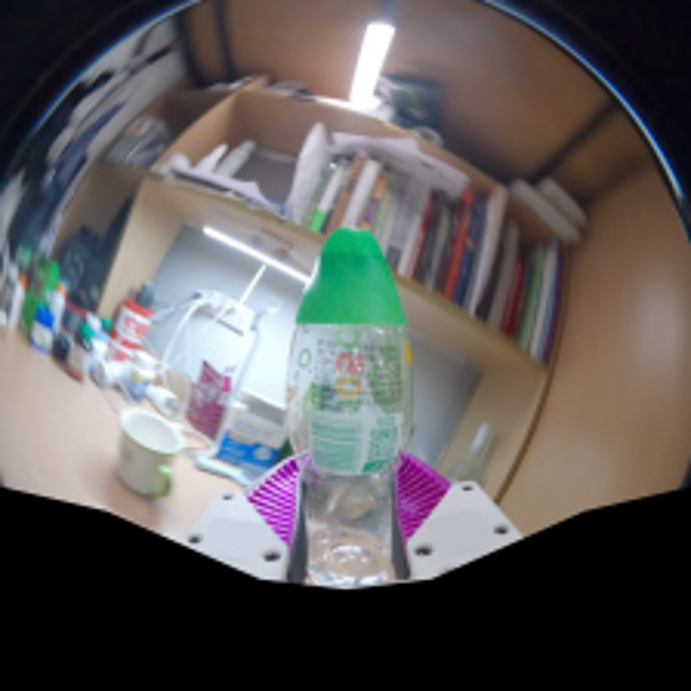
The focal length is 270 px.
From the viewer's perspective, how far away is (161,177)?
373 millimetres

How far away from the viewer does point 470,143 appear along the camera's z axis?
1.682 feet

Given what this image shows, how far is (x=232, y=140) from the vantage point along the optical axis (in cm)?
58.1

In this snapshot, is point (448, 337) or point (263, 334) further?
point (263, 334)

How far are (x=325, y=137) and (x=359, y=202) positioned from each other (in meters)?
0.231

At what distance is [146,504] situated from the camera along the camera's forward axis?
222mm

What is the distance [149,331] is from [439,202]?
0.914 metres

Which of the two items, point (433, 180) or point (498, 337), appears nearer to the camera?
point (498, 337)

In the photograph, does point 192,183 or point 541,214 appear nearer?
point 192,183

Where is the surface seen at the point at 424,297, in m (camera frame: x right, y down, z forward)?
(0.129, -0.077, 0.428)

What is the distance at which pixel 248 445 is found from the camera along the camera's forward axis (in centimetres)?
49.4

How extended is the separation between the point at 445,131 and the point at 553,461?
31.90 inches

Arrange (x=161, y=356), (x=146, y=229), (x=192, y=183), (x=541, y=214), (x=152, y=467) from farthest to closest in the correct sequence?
1. (x=161, y=356)
2. (x=146, y=229)
3. (x=541, y=214)
4. (x=192, y=183)
5. (x=152, y=467)

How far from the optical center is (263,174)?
2.507ft

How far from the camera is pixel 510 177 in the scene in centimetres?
54.4

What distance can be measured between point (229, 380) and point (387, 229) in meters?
0.448

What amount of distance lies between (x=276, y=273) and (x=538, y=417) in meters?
0.794

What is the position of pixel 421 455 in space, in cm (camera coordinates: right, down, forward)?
(16.4, 24.0, 53.6)

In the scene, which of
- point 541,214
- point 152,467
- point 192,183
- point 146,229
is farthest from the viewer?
point 146,229

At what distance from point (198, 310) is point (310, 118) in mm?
644

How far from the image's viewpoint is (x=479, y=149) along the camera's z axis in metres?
0.515

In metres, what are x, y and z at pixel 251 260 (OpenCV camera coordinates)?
(-0.295, -0.262, 0.785)

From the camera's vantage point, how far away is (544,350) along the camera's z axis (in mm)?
446
